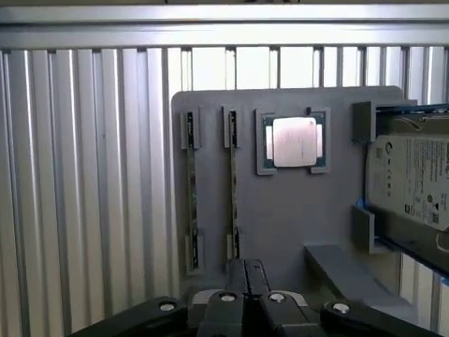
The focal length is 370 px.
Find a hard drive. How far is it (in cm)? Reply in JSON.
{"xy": [438, 188], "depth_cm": 22.8}
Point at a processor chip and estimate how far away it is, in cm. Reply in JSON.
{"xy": [293, 141], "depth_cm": 31.5}
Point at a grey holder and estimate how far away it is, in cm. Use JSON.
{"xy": [279, 226], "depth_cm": 33.5}
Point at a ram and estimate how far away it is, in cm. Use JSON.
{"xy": [232, 188], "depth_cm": 32.7}
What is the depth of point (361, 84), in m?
0.33
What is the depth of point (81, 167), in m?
0.34
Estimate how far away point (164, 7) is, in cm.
32.2
